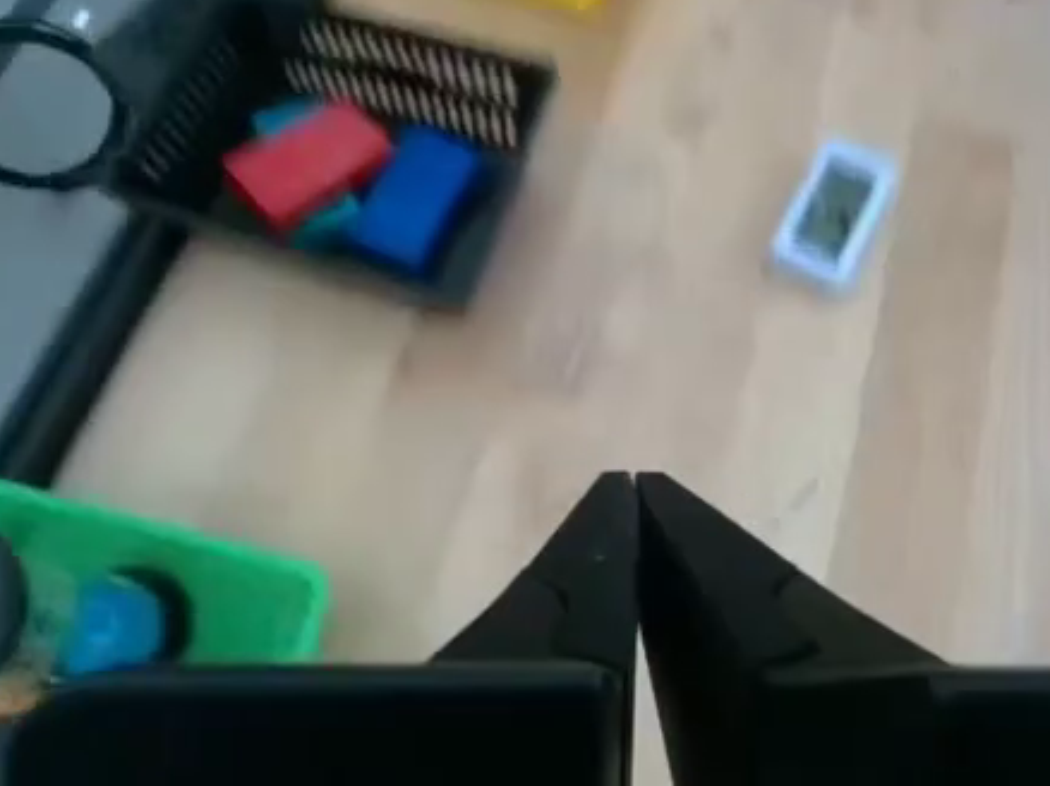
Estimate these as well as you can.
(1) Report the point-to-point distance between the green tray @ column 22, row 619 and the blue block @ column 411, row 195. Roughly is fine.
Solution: 0.20 m.
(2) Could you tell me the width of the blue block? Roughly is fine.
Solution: 0.04 m.
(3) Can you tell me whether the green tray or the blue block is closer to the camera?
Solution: The green tray.
